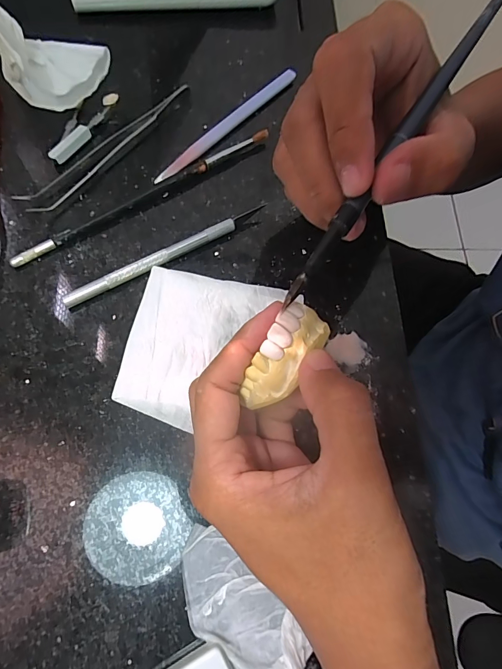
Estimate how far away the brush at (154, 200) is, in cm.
23.5
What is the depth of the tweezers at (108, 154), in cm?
24.2
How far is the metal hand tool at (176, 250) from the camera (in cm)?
22.3
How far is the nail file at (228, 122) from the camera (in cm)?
25.3
